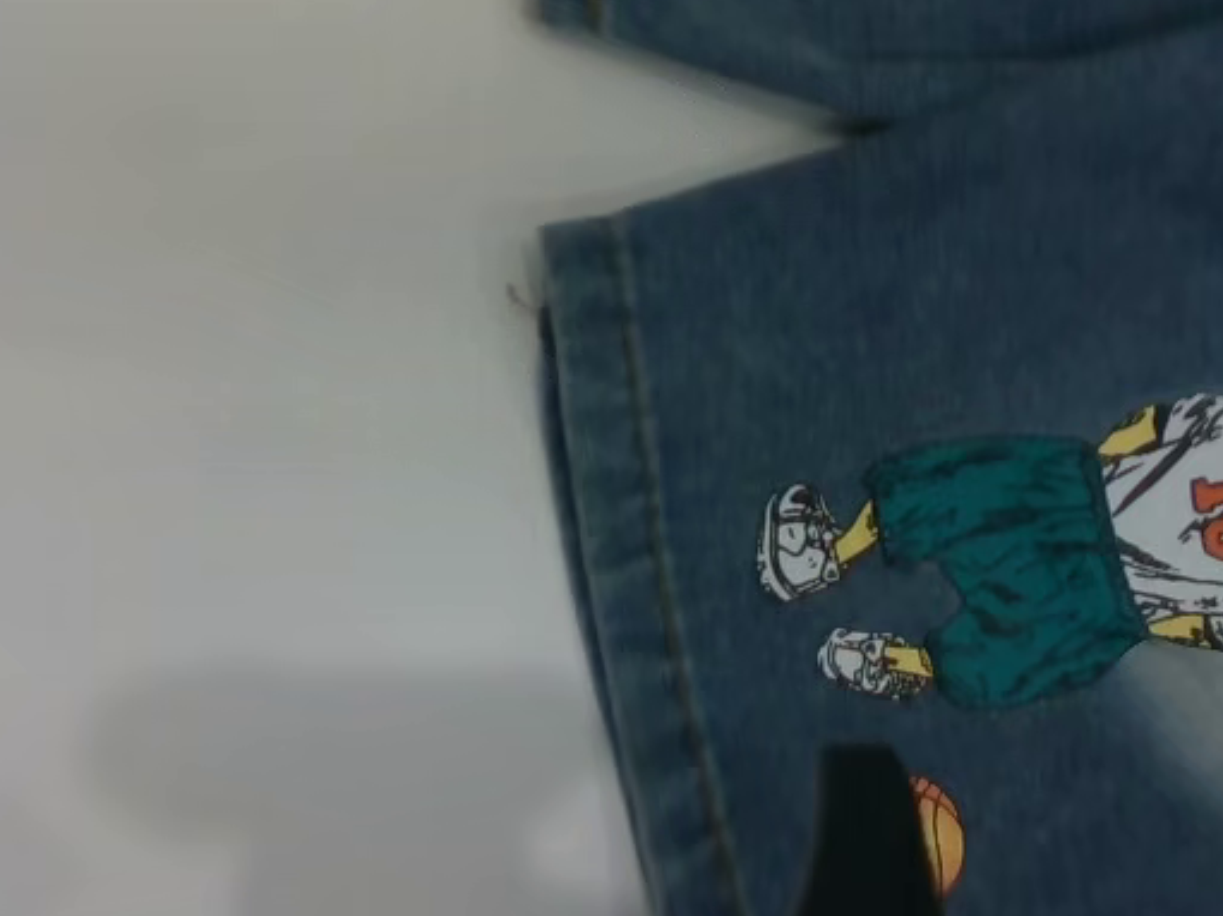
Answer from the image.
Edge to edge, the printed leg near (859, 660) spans 0.5 inches.
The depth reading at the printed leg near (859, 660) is 11.7 inches.
